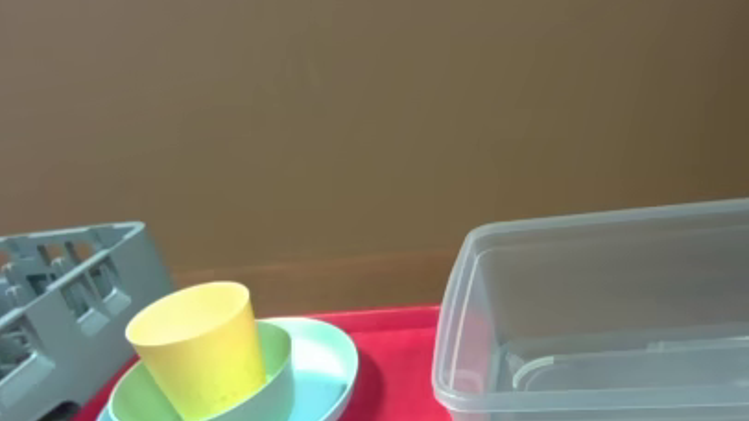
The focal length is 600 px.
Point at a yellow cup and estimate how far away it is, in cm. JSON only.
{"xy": [194, 331], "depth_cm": 35.8}
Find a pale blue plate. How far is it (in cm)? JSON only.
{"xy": [325, 355], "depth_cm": 43.7}
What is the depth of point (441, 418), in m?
0.382
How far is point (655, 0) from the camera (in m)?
0.505
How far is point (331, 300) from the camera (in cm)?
56.0
